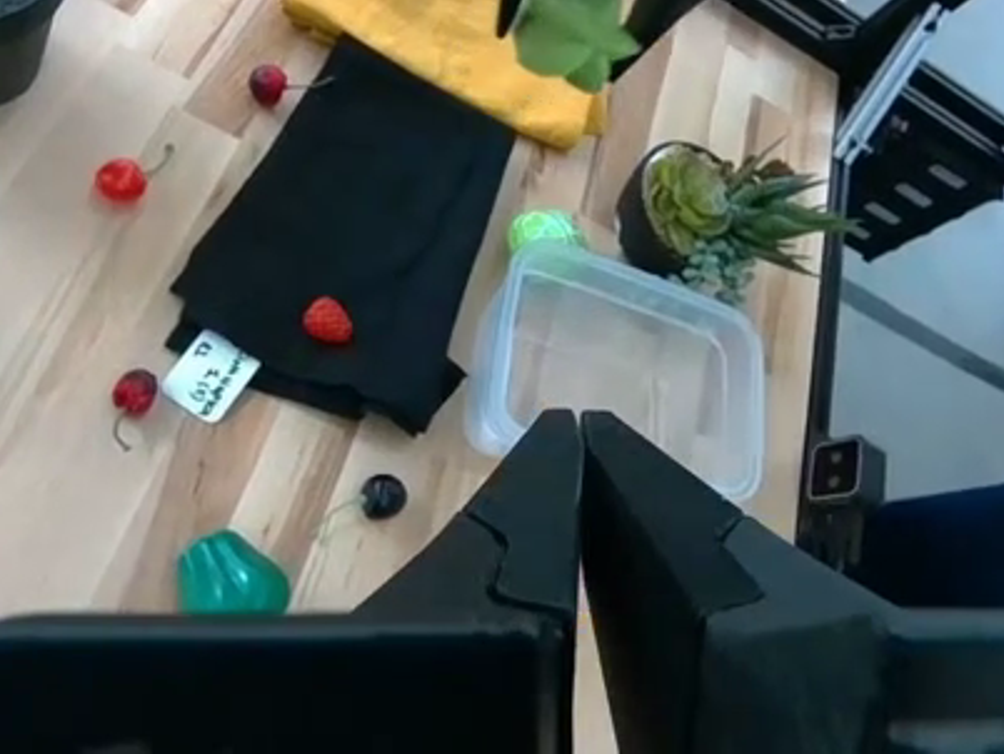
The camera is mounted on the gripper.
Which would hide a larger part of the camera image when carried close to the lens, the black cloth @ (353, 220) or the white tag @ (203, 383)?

the black cloth

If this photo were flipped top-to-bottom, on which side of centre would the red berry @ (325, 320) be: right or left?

left

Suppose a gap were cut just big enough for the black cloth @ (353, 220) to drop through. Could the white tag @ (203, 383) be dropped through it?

yes

